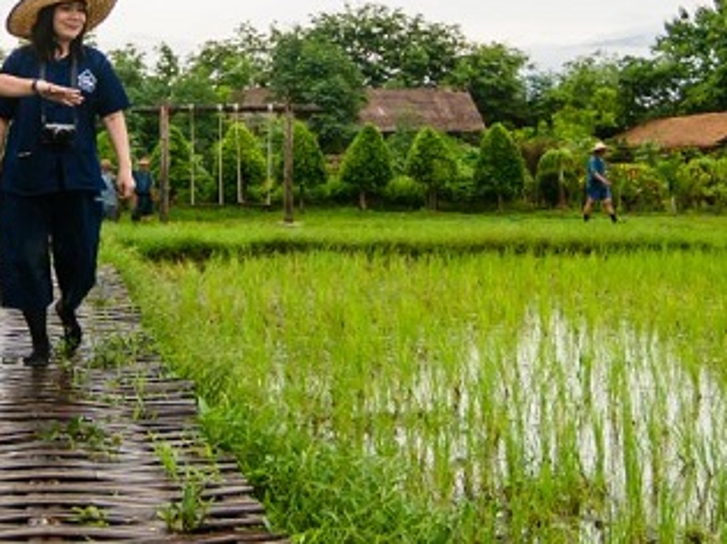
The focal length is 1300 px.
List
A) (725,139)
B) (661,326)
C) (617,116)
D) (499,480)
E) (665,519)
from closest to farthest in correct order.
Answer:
(665,519) → (499,480) → (661,326) → (725,139) → (617,116)

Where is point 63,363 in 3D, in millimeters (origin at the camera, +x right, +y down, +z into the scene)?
(-1049, 318, 4543)

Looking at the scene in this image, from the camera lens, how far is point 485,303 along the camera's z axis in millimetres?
7810

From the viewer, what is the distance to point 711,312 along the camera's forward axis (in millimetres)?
7420

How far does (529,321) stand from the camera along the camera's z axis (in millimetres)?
7386

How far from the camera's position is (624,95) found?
36.9m

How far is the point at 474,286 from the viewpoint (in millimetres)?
8717

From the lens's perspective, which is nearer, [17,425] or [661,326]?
[17,425]

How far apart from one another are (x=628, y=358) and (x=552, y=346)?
0.36 metres

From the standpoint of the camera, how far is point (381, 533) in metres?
3.00

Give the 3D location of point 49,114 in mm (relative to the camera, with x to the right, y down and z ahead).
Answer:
(-1032, -519, 4226)

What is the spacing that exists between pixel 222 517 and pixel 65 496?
15.4 inches

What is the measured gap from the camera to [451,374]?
17.5ft

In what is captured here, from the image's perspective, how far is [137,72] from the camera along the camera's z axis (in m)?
26.5

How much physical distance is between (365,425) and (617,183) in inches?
724

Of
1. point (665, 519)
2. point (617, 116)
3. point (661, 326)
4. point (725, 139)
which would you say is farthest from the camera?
point (617, 116)

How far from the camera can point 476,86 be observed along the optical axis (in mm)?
40755

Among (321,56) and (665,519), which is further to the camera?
(321,56)

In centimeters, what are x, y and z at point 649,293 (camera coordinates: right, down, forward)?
(184, 14, 841)

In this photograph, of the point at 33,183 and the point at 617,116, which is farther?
the point at 617,116

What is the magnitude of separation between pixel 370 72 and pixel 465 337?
38.1 metres

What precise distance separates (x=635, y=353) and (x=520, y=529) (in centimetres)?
308

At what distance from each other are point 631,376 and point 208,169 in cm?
1691
